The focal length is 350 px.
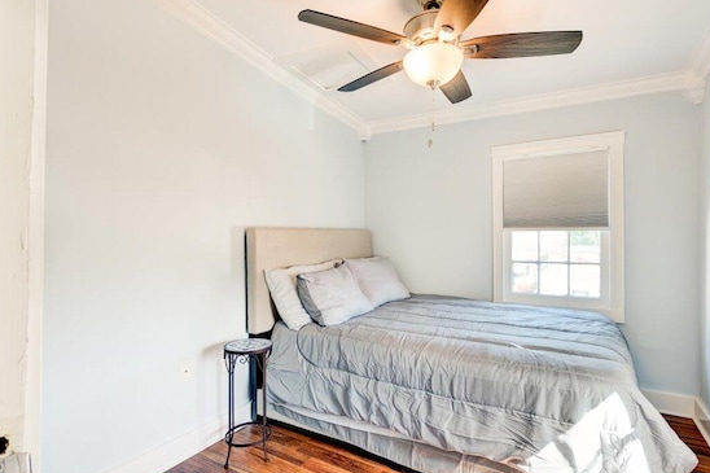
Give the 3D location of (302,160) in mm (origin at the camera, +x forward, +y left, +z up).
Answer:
(3048, 441, 650)

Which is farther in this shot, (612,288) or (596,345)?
(612,288)

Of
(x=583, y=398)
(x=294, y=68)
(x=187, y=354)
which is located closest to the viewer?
(x=583, y=398)

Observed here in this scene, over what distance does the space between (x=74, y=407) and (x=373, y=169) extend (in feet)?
10.2

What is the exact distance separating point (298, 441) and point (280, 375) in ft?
1.37

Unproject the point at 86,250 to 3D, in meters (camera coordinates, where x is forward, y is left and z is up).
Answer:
(1.67, 1.23, -0.07)

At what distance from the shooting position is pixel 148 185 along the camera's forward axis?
75.1 inches

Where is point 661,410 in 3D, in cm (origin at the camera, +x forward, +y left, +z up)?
(254, -234, -133)

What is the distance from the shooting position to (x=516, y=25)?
2.07 meters

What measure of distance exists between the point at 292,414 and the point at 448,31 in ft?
7.76

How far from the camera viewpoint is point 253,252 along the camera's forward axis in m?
2.42

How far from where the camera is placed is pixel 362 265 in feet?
10.1

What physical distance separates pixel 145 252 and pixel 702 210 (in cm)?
360

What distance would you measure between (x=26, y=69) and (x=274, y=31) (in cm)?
205

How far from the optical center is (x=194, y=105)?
84.7 inches

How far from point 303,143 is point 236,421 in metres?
2.18

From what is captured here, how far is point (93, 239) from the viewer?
66.8 inches

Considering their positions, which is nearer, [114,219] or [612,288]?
[114,219]

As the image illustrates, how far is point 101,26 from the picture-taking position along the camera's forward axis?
1.75 metres

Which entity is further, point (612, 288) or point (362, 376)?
point (612, 288)

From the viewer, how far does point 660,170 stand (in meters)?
2.62

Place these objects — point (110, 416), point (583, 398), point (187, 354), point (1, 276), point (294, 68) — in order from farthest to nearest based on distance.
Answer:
point (294, 68) → point (187, 354) → point (110, 416) → point (583, 398) → point (1, 276)

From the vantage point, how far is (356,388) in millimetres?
1993
